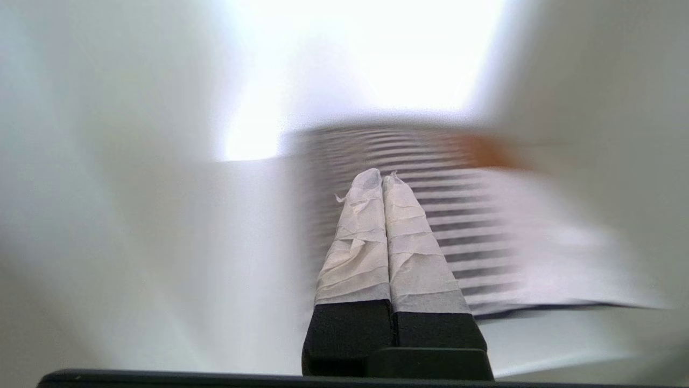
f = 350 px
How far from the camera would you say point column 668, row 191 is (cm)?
65.2 cm.
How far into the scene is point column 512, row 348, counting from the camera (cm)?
47.2 cm.
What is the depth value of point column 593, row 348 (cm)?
48.5 cm.
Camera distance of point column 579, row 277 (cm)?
44.3 cm.
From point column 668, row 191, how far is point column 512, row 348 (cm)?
47.0 cm.
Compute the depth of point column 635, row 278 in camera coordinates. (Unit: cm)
45.2 cm.
